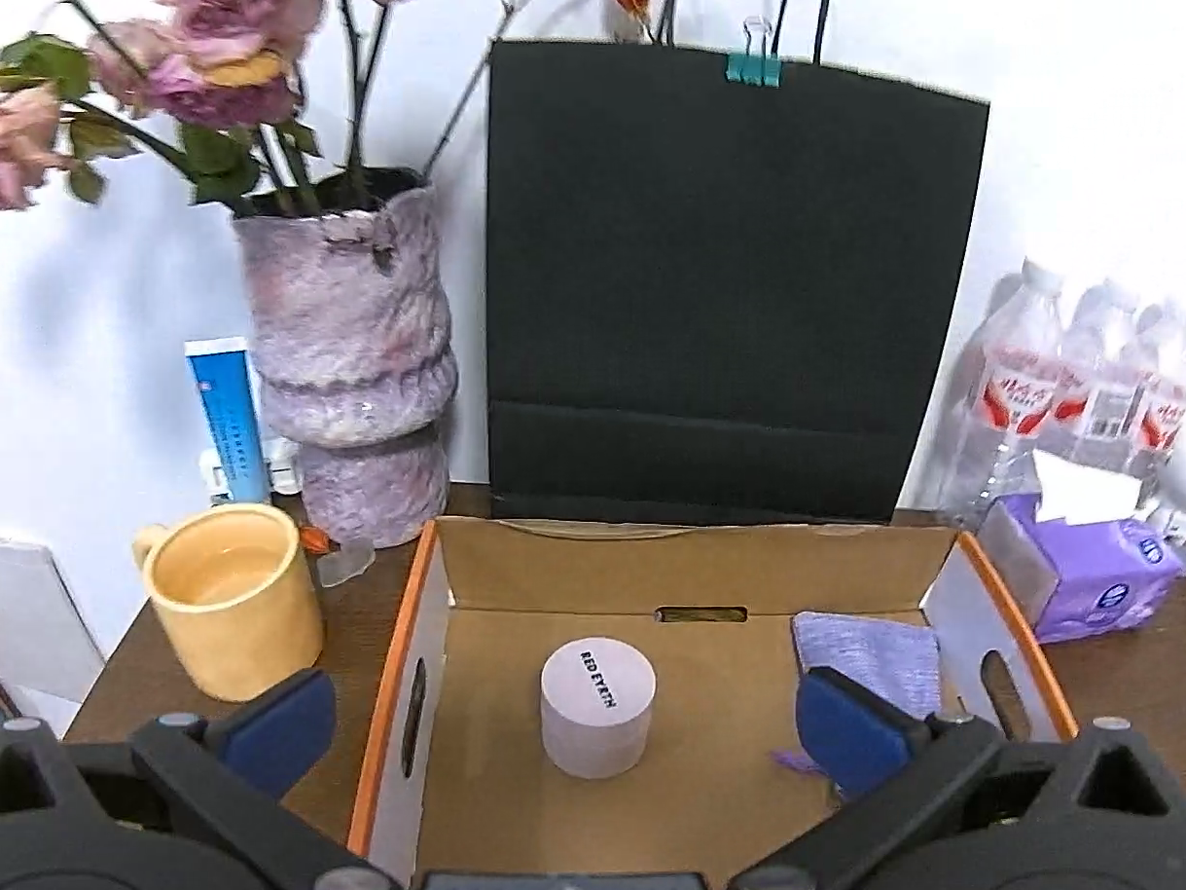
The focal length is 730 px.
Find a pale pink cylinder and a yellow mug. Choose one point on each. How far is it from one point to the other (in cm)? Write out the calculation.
Pale pink cylinder: at (596, 707), depth ≈ 33.0 cm
Yellow mug: at (234, 603), depth ≈ 34.4 cm
Offset across the image ≈ 18.9 cm
Depth offset = 34.4 − 33.0 = 1.4 cm
Distance = √(offset across the image² + depth offset²) = √(18.9² + 1.4²) = 19.0 cm
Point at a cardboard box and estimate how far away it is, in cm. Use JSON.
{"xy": [565, 564], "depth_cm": 42.4}
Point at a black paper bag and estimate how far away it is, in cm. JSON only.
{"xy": [731, 281], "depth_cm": 35.6}
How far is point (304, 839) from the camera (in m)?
0.067
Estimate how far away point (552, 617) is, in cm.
44.3
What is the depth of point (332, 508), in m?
0.481
